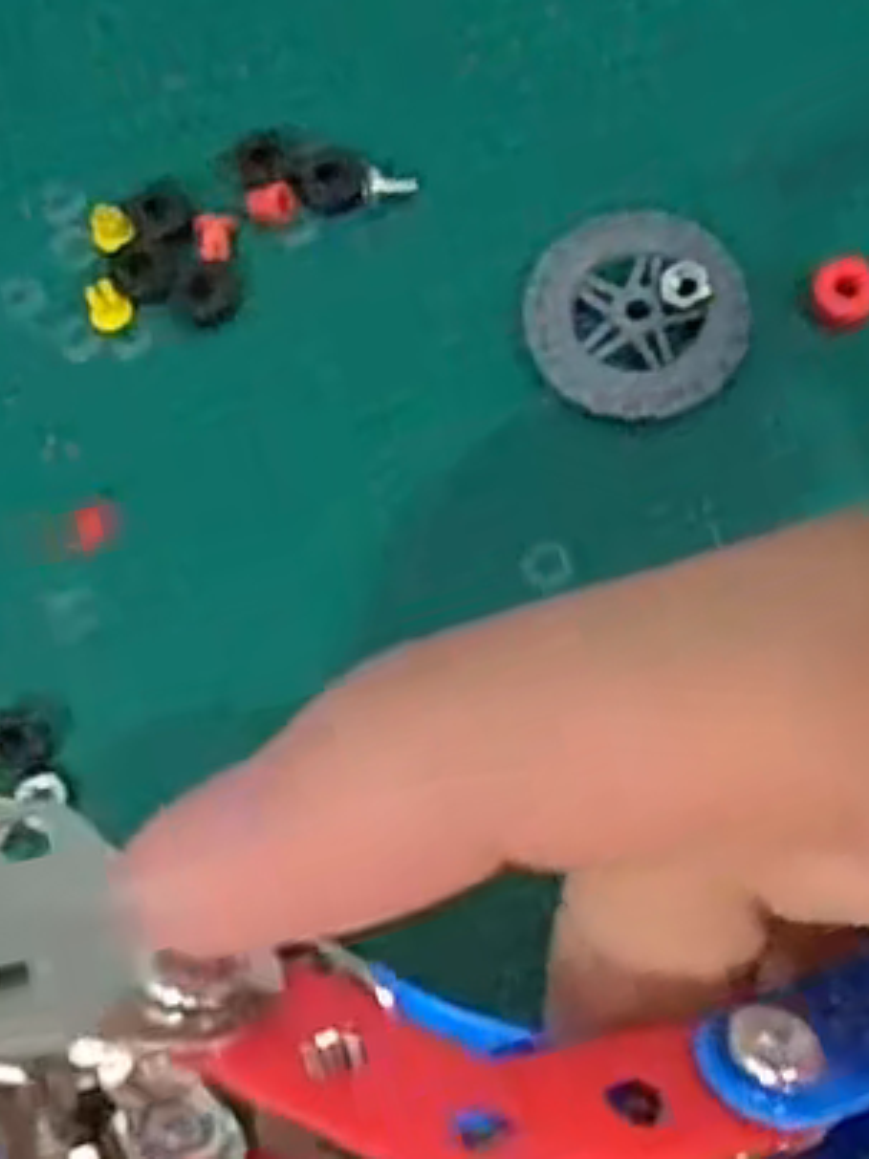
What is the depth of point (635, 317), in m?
0.254
